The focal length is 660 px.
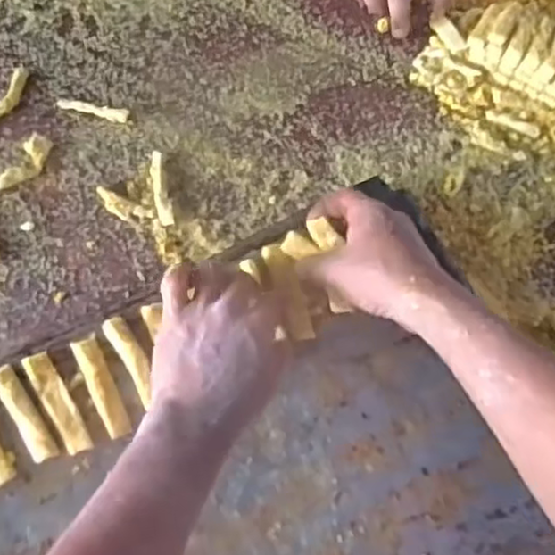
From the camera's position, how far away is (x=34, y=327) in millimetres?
520

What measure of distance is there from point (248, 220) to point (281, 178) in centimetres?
5.5

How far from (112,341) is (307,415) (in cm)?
15.7

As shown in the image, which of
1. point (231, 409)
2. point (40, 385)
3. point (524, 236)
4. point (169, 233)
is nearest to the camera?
point (231, 409)

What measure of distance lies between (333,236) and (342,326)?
7.5 centimetres

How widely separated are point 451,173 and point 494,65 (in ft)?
0.43

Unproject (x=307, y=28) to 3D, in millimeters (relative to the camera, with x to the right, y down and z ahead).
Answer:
(32, -270, 692)

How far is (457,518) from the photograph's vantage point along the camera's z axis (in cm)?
50.8

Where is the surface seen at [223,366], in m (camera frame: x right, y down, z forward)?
(-0.036, 0.056, 0.432)

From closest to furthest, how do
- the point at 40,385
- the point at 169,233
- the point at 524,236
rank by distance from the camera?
the point at 40,385, the point at 169,233, the point at 524,236

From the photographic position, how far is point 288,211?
23.60 inches

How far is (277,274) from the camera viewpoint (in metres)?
0.54

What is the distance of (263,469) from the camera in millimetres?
502

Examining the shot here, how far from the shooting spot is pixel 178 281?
450 mm

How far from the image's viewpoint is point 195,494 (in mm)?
393

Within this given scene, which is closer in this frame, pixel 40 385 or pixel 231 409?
pixel 231 409

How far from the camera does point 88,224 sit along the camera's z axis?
0.56 meters

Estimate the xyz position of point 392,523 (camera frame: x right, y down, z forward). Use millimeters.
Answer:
(76, 169, 501)

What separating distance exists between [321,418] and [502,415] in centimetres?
15.2

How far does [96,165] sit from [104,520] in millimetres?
331

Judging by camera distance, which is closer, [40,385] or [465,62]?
[40,385]

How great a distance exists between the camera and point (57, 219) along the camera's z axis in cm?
55.6
